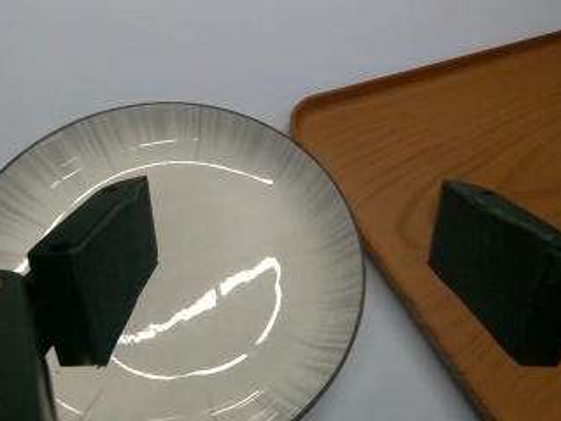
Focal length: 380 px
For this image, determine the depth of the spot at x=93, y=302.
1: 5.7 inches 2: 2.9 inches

2

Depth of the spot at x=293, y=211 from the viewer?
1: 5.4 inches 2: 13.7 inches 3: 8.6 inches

3

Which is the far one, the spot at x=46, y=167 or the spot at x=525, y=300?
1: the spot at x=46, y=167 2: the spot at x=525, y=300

1

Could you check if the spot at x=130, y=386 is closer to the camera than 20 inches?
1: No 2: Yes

2

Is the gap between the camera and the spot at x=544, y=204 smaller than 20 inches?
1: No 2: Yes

2

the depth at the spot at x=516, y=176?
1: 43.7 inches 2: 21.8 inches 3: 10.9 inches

3

